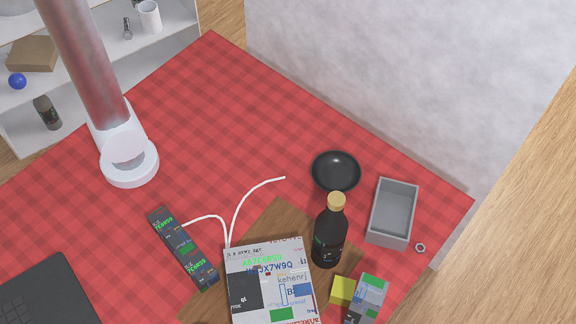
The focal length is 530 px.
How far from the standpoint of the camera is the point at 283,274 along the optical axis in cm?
97.3

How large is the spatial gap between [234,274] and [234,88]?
0.50 m

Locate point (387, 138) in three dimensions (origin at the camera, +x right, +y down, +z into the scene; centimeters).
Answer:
(27.3, -6.4, 144.4)

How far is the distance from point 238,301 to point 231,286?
31 millimetres

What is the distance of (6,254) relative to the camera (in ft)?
3.43

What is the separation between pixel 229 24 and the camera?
2374 mm

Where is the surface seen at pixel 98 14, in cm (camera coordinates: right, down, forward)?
(-72.4, -56.4, 202.5)

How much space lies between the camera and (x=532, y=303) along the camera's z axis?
169.9cm

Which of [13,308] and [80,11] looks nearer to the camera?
[80,11]

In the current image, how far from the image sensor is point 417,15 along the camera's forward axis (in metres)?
1.10

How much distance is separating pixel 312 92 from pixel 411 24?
0.47 m

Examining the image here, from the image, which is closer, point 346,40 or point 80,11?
point 80,11

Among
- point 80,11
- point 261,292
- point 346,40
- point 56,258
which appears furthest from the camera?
point 346,40

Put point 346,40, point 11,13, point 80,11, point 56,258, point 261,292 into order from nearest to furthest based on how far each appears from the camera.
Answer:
point 80,11 → point 261,292 → point 56,258 → point 346,40 → point 11,13

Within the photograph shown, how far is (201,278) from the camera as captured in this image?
98.8cm

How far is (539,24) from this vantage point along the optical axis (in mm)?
927

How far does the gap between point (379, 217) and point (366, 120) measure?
0.42m

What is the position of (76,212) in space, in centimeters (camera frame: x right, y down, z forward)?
(-44.0, 10.5, 110.0)

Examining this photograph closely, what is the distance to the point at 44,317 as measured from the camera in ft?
3.18

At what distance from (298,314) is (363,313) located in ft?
0.42

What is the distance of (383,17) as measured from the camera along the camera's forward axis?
1.16 meters

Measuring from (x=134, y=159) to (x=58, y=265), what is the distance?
253 millimetres

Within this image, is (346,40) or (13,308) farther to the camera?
(346,40)
